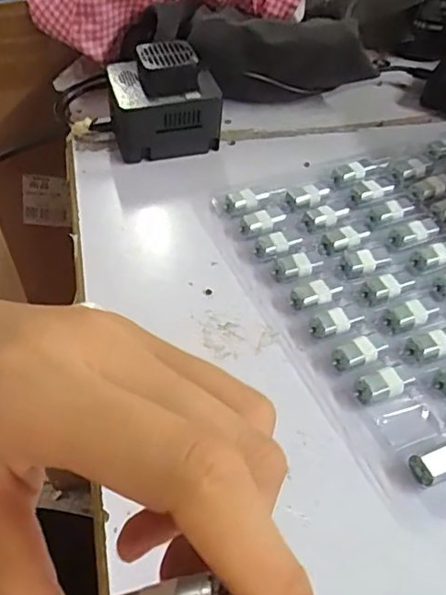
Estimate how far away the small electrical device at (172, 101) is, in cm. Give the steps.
Edge pixels: (164, 42), (164, 160)
Actual size: about 9.2 cm
Size in the image = 160 - 42 = 118 px
Focal length: about 540 px
Depth = focal length * actual size / size in the image = 540 * 9.2 / 118 = 42.1 cm
